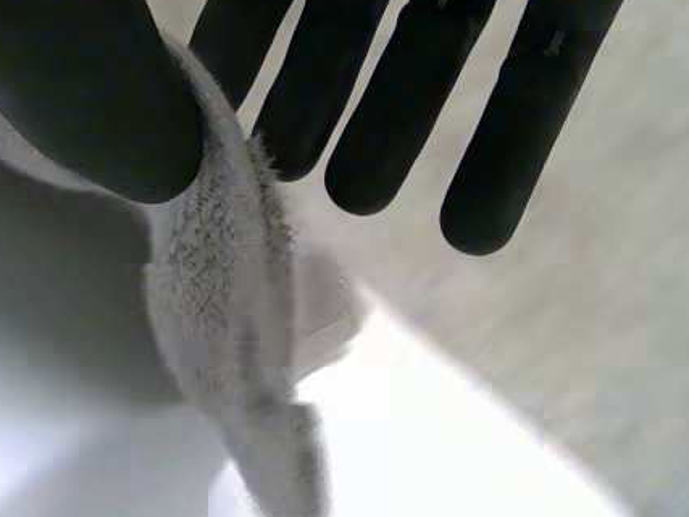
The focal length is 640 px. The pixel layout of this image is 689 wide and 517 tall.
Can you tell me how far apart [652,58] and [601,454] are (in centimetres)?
35.4

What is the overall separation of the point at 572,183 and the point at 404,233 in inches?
5.91

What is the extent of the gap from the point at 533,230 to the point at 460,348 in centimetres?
12.9

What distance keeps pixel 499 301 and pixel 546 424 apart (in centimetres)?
12.6

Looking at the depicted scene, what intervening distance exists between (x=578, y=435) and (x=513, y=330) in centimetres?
11.9

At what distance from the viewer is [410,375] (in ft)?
1.852

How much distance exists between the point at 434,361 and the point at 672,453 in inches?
8.69

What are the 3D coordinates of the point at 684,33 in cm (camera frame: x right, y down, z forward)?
(26.0, -17.3, 50.6)

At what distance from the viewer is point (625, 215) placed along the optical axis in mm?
556

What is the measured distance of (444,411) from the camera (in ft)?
1.791

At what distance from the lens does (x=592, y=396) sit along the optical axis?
1.994ft

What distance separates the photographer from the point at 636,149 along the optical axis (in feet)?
1.767

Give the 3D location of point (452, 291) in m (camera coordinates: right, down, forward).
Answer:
(0.099, 0.030, 0.606)

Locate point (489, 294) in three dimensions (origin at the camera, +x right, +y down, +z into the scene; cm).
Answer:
(13.1, 3.3, 59.9)

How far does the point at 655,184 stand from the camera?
543 mm

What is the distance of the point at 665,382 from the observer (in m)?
0.589

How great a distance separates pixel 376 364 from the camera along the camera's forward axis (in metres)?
0.534

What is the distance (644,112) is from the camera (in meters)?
0.529
